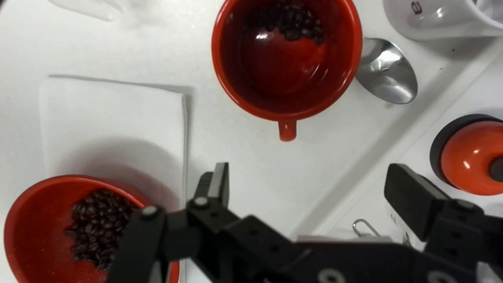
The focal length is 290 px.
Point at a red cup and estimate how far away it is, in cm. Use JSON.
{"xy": [283, 74], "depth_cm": 24.8}
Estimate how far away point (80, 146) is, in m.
0.289
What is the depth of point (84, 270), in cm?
31.1
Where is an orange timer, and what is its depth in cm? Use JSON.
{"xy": [475, 157], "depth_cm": 21.8}
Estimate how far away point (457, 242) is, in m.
0.088
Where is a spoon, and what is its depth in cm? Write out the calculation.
Position in the image: (389, 74)
Edge pixels: (383, 99), (394, 45)
Apparent size = sqrt((394 - 383)^2 + (99 - 45)^2) = 55 px
True size: about 4.3 cm
Distance = focal length * true size / apparent size = 290 * 4.3 / 55 = 22.7 cm
